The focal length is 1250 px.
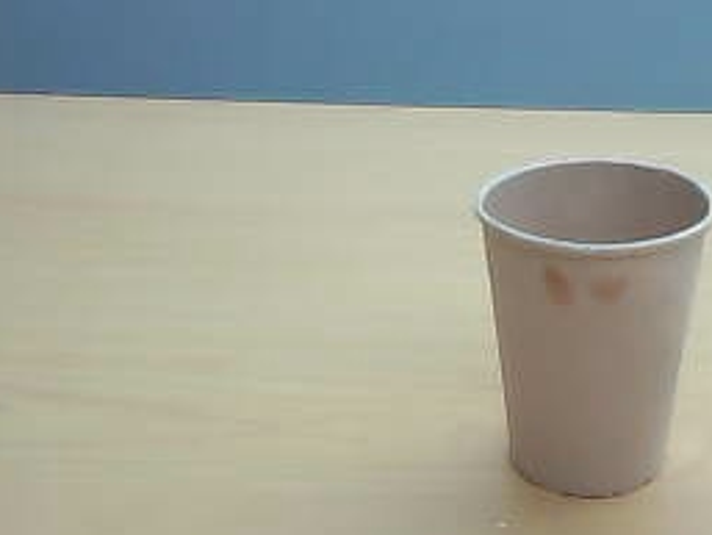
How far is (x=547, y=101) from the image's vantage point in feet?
2.70

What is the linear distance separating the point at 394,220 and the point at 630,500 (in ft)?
0.85

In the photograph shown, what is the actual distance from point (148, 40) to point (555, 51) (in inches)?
9.99

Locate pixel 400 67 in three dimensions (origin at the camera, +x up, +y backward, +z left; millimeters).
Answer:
(124, -798, -28)

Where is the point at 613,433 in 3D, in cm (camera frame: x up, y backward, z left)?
(-5.2, -38.9, -8.1)

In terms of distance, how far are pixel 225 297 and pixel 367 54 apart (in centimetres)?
29.3

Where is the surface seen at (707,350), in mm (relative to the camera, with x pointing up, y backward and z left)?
(-33, -486, -139)

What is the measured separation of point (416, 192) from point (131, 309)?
17.7 cm

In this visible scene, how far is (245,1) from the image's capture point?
79.8 cm

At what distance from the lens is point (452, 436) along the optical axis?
44.1 cm

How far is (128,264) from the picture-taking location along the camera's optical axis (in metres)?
0.59

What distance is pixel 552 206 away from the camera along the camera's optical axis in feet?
1.37

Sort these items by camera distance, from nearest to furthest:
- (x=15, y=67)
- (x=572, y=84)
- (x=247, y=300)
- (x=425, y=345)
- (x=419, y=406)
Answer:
1. (x=419, y=406)
2. (x=425, y=345)
3. (x=247, y=300)
4. (x=572, y=84)
5. (x=15, y=67)

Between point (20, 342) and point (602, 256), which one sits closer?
point (602, 256)

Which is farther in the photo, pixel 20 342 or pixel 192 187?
pixel 192 187

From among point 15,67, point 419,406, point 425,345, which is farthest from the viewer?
point 15,67

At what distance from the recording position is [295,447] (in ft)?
1.44

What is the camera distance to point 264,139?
0.74 m

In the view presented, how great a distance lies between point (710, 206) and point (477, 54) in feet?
1.39

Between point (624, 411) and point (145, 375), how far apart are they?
0.642ft

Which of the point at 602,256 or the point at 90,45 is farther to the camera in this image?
the point at 90,45

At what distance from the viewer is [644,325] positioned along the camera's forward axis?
369mm

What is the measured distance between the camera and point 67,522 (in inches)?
16.06
